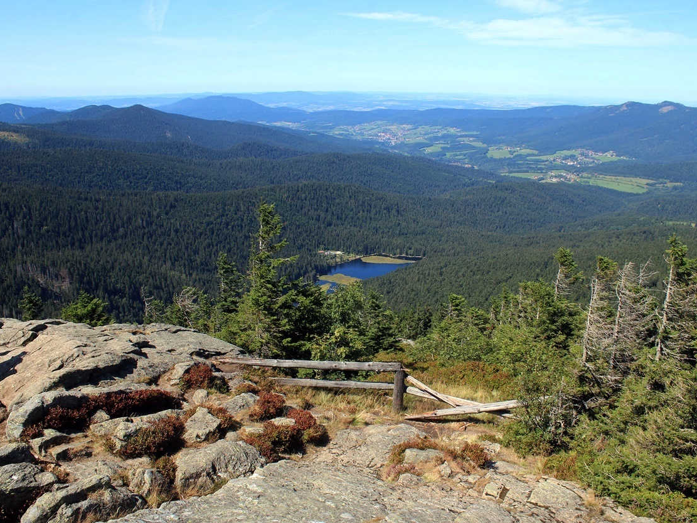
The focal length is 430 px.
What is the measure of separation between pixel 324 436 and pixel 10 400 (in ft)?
30.2

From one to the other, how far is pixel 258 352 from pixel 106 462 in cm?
1363

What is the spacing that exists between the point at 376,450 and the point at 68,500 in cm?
704

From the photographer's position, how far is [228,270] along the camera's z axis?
166ft

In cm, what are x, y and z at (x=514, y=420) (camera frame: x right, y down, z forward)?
(492, 474, 1275)

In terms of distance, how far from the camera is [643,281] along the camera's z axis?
70.7 ft

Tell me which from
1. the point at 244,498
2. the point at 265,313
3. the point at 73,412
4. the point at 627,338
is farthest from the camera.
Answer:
the point at 265,313

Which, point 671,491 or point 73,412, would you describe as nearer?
point 671,491

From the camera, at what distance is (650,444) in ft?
32.4

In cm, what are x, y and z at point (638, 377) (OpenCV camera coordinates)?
(919, 366, 1349)

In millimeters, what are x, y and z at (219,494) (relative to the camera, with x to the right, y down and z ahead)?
(-2677, 4837, 9043)

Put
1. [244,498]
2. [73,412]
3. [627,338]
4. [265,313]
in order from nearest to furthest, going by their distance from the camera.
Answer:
[244,498] < [73,412] < [627,338] < [265,313]

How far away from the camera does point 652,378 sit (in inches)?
468

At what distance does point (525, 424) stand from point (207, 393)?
9960 mm

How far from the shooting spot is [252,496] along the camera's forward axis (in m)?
9.00

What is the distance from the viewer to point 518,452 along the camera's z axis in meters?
11.7

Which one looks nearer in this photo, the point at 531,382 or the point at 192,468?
the point at 192,468

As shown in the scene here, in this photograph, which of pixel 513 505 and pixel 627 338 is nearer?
pixel 513 505

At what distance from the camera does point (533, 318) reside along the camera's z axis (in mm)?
38254

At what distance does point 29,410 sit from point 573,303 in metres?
38.6

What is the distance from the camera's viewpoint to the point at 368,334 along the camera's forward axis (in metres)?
36.1

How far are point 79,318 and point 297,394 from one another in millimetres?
45854

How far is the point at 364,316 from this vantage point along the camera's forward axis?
167ft
